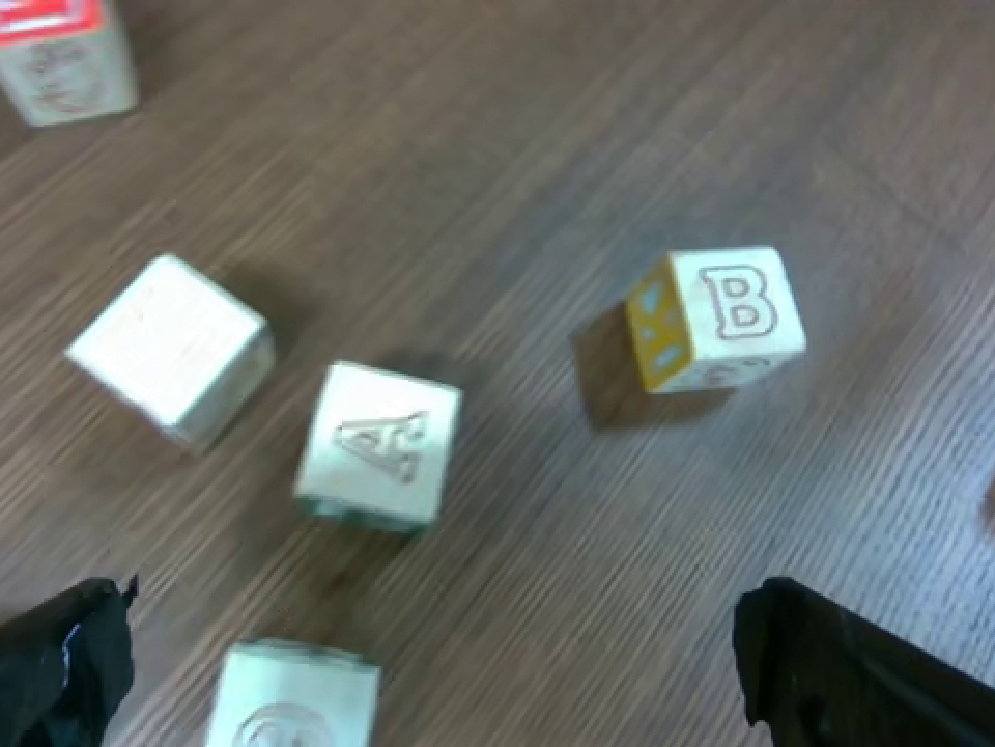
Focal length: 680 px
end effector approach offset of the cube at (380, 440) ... 5.3 centimeters.
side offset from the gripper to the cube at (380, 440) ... Left: 1.3 centimeters.
